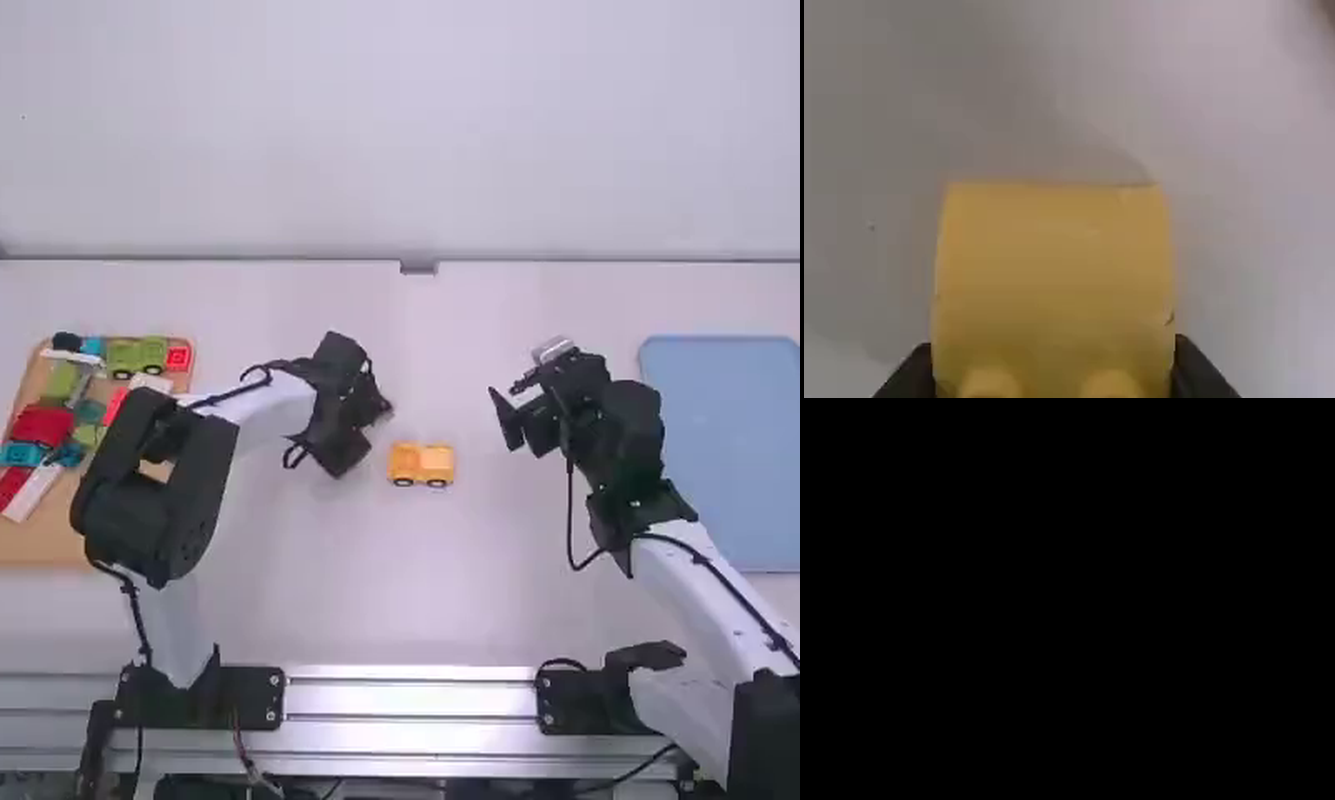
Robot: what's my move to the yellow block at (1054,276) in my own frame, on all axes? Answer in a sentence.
It needs 0 mm to the left, 26 mm up and 10 mm back.
